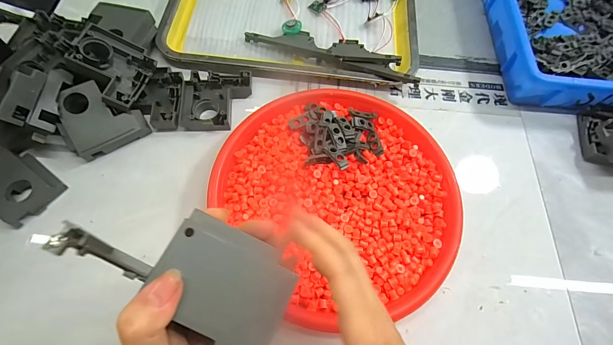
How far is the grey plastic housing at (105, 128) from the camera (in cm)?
34.5
